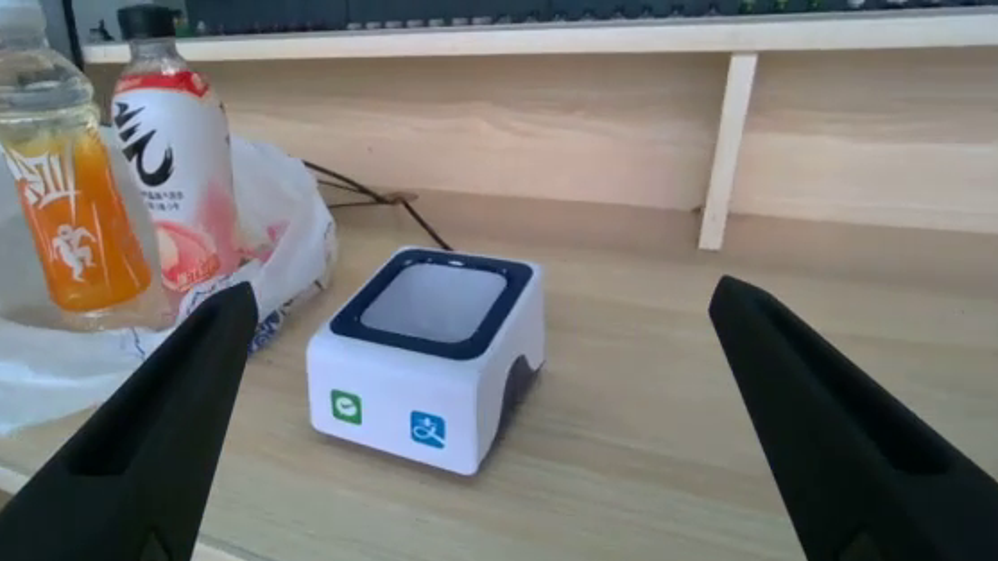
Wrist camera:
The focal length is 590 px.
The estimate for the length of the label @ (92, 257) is 120 millimeters.
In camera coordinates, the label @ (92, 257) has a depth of 417 millimeters.
